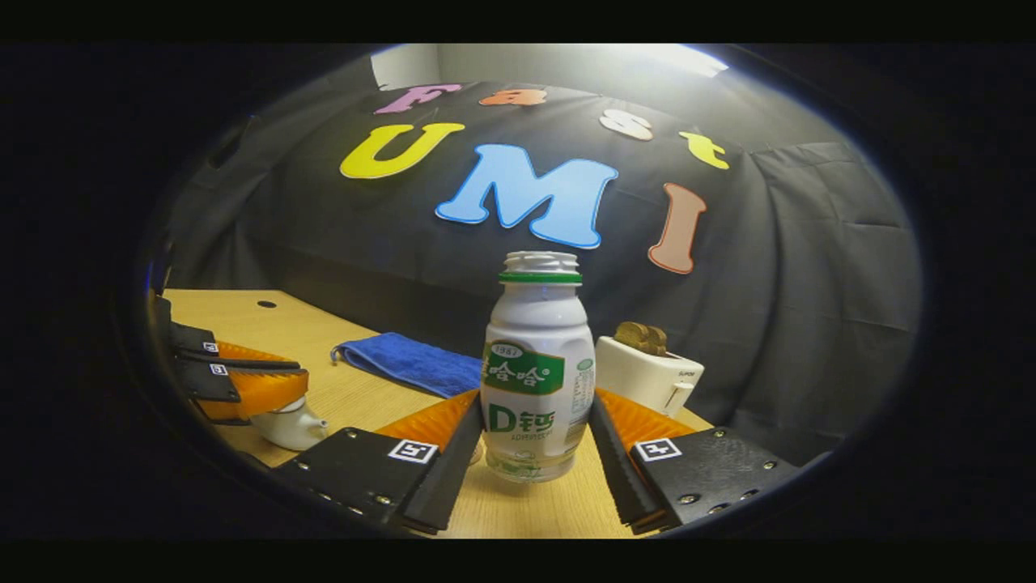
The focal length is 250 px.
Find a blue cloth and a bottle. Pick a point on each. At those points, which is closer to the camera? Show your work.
Blue cloth: at (393, 357), depth ≈ 32.1 cm
Bottle: at (537, 355), depth ≈ 10.1 cm
Compare the depths: 10.1 < 32.1
Answer: bottle
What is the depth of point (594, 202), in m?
0.472
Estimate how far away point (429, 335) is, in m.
0.513
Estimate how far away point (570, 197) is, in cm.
47.3
